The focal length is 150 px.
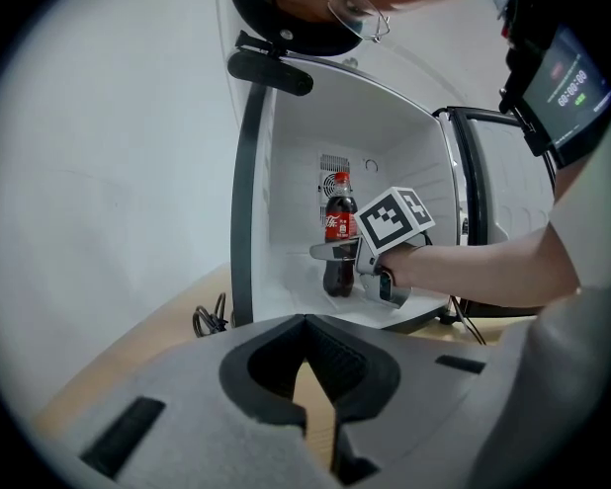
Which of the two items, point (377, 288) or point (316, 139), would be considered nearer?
point (377, 288)

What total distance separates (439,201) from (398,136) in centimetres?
20.0

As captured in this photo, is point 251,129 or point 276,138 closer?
point 251,129

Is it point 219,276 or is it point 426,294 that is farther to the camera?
point 219,276

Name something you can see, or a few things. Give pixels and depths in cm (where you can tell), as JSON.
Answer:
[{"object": "fridge door", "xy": [500, 187]}, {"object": "small white fridge", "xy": [401, 148], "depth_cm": 33.3}, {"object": "bottle", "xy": [339, 236]}]

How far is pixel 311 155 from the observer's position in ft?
1.19

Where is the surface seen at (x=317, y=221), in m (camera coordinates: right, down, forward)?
(0.032, -0.059, 0.379)

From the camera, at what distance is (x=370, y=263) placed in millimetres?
197

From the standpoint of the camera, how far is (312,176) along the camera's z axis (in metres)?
0.37

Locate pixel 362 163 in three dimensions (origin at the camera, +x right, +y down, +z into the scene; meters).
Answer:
(0.171, -0.242, 0.398)

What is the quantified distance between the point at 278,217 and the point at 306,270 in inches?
5.93

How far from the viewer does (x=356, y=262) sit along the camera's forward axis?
0.689 feet

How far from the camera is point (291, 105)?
232 mm

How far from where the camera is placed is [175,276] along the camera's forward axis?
51.9 centimetres

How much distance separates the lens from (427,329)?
22.2 centimetres

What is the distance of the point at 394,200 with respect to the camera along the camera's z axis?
6.38 inches

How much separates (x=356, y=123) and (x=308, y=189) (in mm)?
200

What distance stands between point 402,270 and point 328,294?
15.2 centimetres
